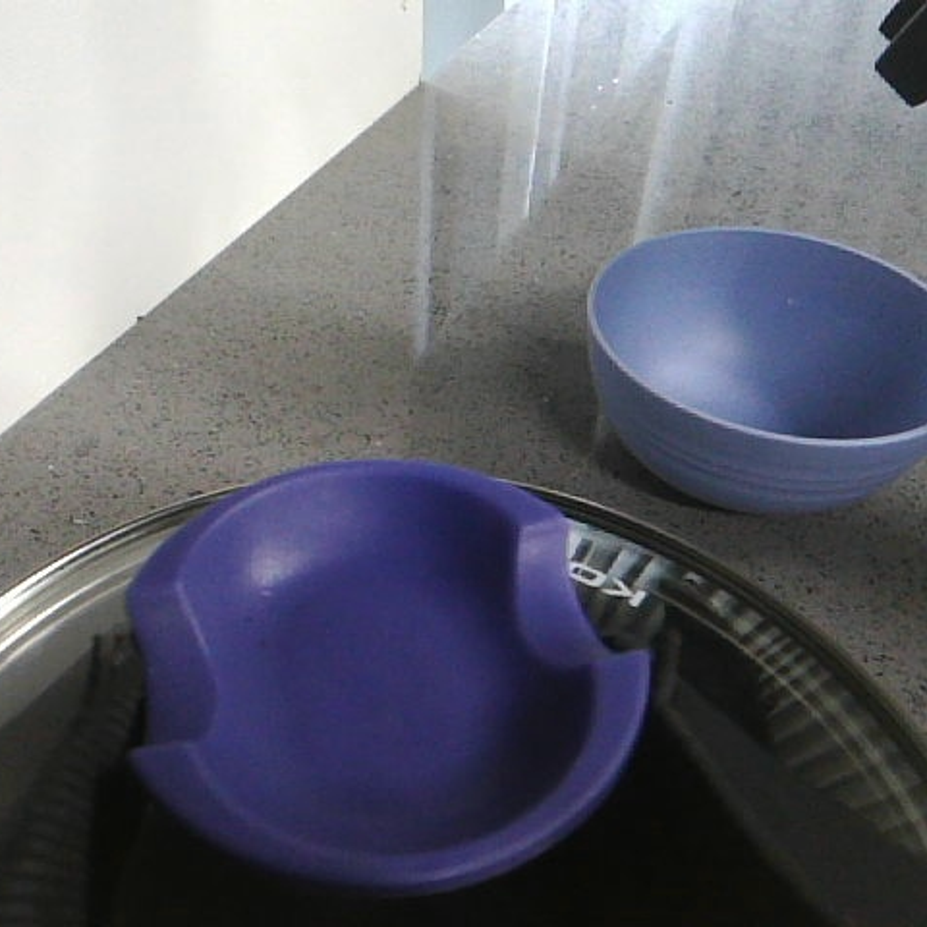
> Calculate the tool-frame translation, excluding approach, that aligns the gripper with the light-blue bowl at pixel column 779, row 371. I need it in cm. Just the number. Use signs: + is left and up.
(-19.4, -6.1)
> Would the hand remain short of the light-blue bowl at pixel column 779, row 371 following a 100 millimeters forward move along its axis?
yes
